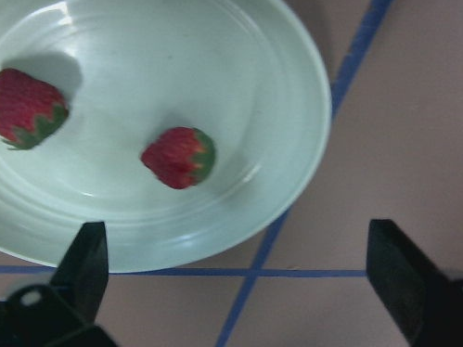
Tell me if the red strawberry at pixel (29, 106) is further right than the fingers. no
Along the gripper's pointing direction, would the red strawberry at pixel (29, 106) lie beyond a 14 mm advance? yes
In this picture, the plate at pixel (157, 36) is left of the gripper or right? Left, I think.
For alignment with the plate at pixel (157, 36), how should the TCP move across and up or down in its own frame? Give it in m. It's 0.033 m left and 0.069 m up in the gripper's frame.
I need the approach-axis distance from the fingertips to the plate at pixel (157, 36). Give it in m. Around 0.042 m forward.
